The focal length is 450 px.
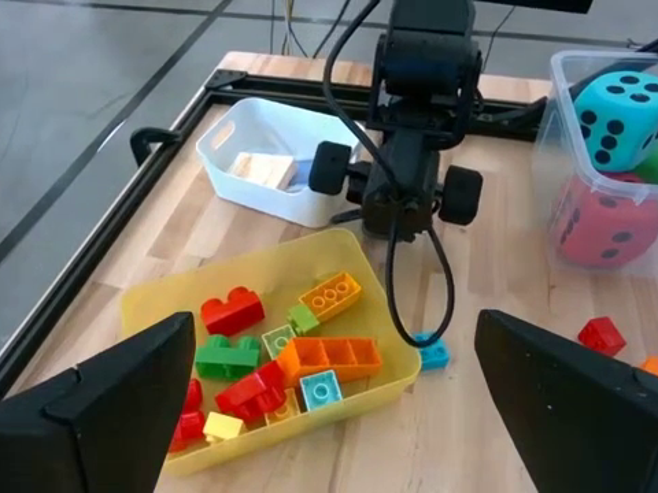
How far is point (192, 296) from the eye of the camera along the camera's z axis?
0.482 m

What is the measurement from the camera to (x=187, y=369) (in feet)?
0.321

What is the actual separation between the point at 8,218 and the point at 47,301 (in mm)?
1752

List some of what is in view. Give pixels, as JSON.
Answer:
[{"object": "cable", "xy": [451, 285]}]

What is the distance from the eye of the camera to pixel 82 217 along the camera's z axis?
1.850 m

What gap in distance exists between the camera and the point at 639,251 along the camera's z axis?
50.0cm

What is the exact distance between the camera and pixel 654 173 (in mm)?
537

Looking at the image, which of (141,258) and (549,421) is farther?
(141,258)

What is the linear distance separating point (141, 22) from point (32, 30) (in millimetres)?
797

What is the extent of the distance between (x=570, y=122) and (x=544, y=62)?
2548 mm

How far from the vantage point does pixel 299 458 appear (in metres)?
0.404

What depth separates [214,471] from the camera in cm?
39.5

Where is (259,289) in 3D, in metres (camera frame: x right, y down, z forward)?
(-0.081, 0.051, 0.514)

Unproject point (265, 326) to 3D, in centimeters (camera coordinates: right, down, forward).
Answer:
(-7.2, 8.9, 49.0)

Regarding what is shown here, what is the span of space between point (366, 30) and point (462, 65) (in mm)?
2888

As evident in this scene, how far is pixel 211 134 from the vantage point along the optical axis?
0.611 meters

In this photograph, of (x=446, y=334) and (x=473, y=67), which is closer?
(x=473, y=67)

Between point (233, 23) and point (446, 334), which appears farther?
point (233, 23)
